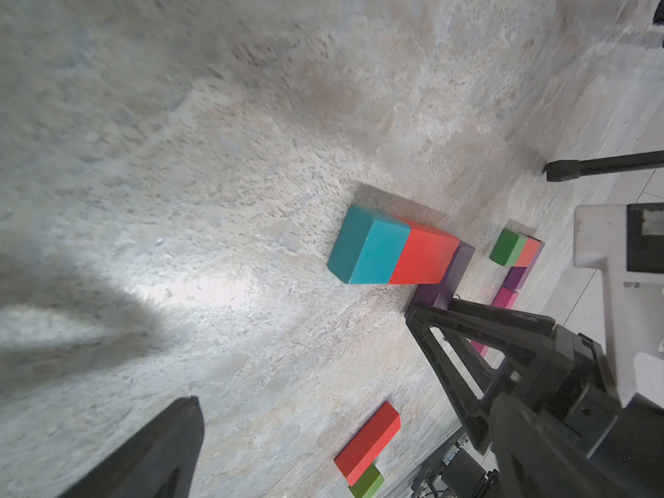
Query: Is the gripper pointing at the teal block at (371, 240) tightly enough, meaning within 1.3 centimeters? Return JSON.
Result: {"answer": false}
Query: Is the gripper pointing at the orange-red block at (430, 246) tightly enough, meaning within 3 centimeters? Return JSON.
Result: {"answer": false}
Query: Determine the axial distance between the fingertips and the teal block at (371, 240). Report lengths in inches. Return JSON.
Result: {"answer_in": 2}
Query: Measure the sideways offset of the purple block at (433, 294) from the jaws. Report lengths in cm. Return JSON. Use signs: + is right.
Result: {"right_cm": 6}
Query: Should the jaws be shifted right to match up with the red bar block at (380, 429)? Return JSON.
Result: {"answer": true}
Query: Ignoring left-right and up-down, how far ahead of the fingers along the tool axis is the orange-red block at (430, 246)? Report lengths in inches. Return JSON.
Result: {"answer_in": 3}
